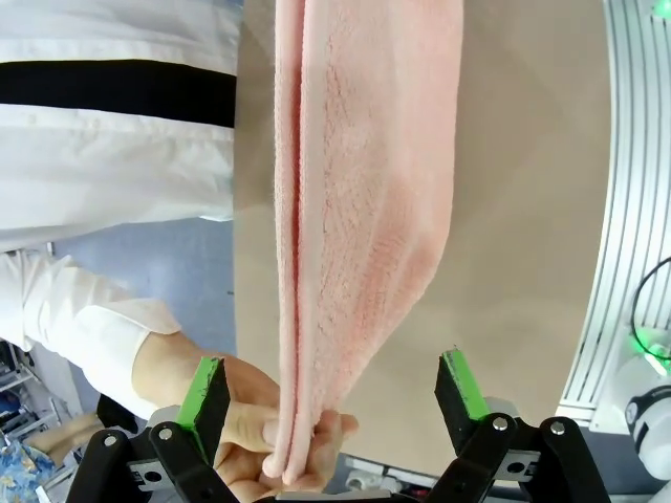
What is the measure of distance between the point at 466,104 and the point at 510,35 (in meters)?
0.126

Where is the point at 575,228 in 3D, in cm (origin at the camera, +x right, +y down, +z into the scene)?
(33.2, -3.9, 45.1)

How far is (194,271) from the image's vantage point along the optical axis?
1890 millimetres

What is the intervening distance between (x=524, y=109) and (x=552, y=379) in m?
0.402

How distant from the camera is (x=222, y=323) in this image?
1883mm

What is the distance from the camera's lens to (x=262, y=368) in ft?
2.310

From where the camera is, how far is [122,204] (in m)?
0.466

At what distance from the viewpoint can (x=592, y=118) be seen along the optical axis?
409 mm

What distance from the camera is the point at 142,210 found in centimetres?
50.6

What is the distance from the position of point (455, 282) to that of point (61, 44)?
0.620 meters

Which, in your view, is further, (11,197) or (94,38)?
(94,38)

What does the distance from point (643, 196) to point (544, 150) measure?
0.267 m

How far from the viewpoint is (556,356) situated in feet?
1.615

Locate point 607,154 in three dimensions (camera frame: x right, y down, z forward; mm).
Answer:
(373, -140, 411)

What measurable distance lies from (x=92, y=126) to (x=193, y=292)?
5.383 feet

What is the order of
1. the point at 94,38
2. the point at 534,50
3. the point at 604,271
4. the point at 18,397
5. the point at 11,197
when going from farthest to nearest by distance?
1. the point at 18,397
2. the point at 604,271
3. the point at 534,50
4. the point at 94,38
5. the point at 11,197

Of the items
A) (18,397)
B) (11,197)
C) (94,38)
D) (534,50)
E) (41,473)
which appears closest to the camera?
(11,197)

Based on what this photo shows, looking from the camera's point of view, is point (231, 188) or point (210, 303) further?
point (210, 303)

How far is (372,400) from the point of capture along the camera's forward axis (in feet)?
2.055

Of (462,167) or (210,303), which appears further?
(210,303)

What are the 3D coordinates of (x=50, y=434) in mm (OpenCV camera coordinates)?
(-1949, 1221, 1891)

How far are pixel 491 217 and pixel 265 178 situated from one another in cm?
36.1

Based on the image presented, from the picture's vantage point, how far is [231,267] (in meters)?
1.787
